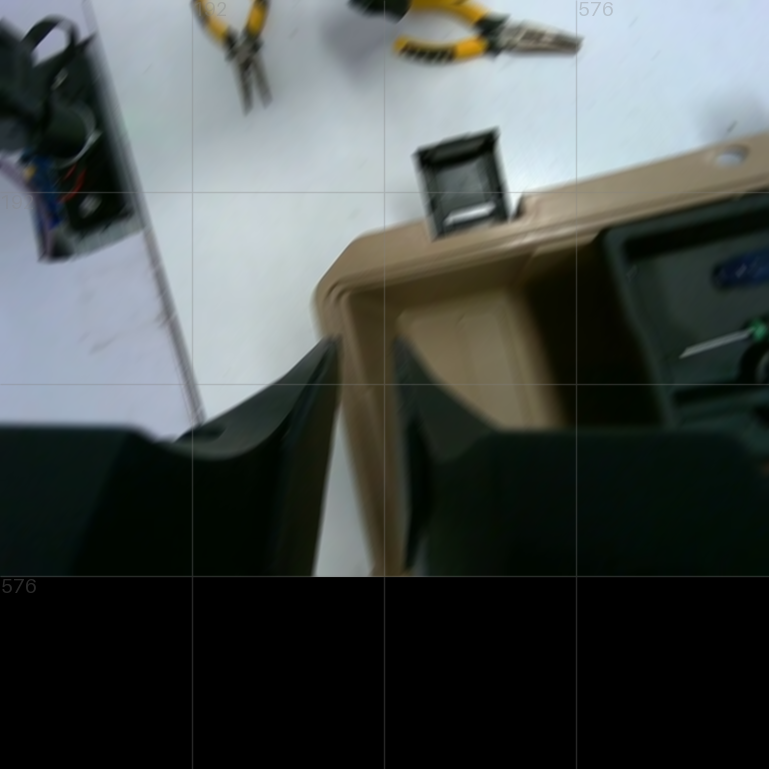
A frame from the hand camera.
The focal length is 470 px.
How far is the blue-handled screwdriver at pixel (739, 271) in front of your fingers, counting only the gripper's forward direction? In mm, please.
94
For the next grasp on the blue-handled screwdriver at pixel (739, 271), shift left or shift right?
right
